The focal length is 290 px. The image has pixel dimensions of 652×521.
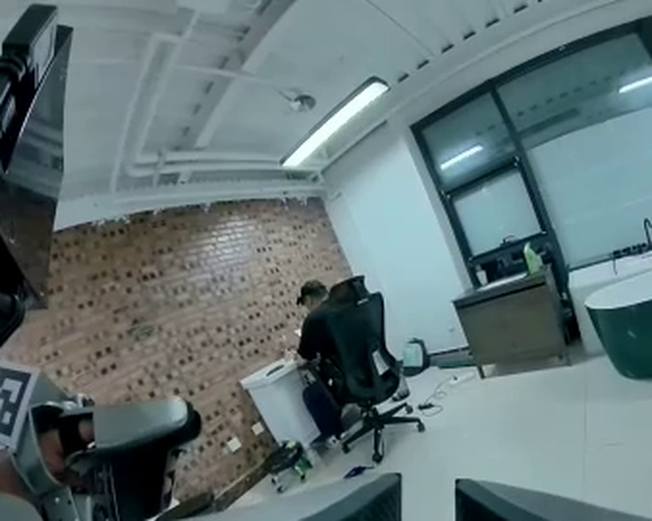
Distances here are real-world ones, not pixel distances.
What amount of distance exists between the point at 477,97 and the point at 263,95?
6.558 feet

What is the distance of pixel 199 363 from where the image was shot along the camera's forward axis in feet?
7.553

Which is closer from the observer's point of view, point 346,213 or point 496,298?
point 496,298

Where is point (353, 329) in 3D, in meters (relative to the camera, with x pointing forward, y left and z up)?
(1.788, -0.162, -0.419)

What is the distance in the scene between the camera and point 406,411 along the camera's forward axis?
2092 mm

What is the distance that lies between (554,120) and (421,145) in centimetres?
140.7

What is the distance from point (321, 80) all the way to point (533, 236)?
238.9 centimetres

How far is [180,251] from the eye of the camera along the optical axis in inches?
101.61

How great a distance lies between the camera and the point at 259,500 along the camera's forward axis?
175.7 centimetres

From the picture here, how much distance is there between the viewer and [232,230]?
9.718ft

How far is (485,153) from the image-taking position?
2692 mm

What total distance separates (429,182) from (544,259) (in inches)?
57.02

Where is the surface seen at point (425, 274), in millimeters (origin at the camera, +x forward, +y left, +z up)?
(2974, -1029, -128)

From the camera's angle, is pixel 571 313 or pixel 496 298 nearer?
pixel 496 298

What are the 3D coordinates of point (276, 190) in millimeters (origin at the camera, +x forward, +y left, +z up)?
(3395, 545, 768)

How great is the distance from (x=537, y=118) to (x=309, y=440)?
3.529 meters

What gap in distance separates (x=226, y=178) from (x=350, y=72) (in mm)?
1545

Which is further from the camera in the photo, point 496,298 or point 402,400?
point 402,400

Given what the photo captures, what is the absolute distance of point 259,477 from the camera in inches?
81.86

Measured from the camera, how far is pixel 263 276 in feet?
9.755

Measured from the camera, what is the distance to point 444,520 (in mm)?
845
